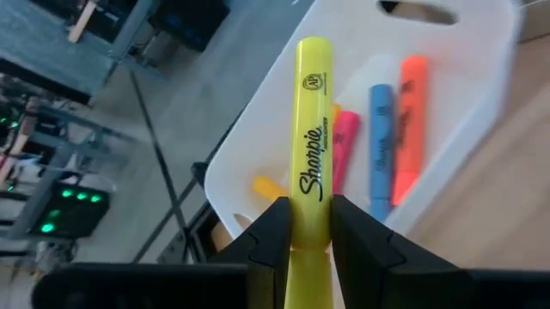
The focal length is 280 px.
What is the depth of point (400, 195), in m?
0.191
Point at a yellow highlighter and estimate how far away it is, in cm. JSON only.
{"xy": [311, 147], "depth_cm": 10.0}
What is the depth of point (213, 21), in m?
2.324
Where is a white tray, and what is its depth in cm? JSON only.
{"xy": [481, 102], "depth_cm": 14.4}
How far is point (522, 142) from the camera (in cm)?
17.1
